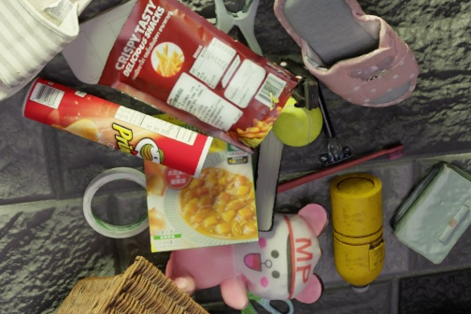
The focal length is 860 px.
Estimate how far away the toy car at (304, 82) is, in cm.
104.5
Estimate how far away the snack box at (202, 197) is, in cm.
105.7
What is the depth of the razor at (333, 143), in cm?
110.9
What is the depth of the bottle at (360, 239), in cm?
116.8
